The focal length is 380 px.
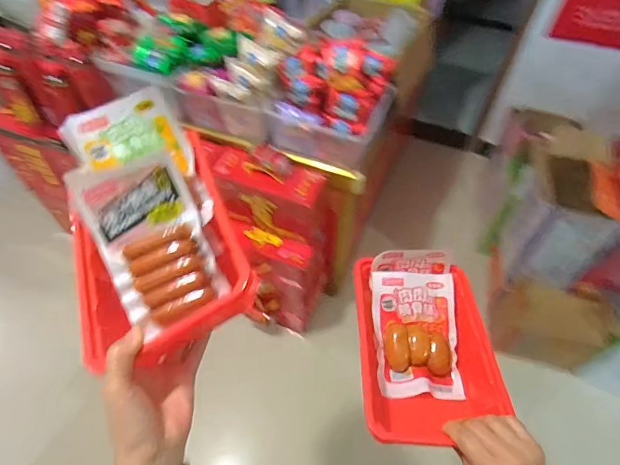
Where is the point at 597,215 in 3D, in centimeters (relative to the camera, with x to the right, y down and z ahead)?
(84.1, -5.0, 112.1)

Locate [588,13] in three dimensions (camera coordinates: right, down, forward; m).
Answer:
(1.117, -0.878, 1.537)

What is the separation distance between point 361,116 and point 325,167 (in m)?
0.171

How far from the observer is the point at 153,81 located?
1226 mm

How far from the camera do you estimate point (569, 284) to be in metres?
1.316

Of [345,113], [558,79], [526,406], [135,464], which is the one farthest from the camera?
[558,79]

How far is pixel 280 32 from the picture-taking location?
3.614 ft

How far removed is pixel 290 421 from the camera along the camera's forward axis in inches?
52.58

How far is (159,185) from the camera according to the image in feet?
1.186

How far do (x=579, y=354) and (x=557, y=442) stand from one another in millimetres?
427

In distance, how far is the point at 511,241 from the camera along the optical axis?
56.03 inches

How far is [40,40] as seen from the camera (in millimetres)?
1093

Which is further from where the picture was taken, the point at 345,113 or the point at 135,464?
the point at 345,113

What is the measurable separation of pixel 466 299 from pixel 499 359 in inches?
50.21

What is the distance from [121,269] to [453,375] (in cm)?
42.2

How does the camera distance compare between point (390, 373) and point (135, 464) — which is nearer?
point (135, 464)

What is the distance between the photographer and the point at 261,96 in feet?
3.489

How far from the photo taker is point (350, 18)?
1238 millimetres

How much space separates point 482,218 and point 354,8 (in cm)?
103.2

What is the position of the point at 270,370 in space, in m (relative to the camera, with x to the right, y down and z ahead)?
(-0.147, 0.516, 1.431)

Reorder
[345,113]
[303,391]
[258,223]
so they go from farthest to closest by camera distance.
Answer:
[303,391], [258,223], [345,113]

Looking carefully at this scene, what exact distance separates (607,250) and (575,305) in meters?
0.244

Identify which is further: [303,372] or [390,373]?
[303,372]
